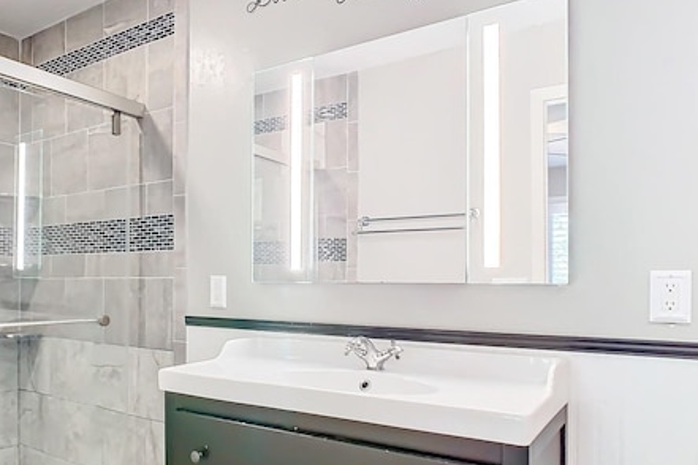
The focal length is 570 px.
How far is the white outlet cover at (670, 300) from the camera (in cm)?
128.3
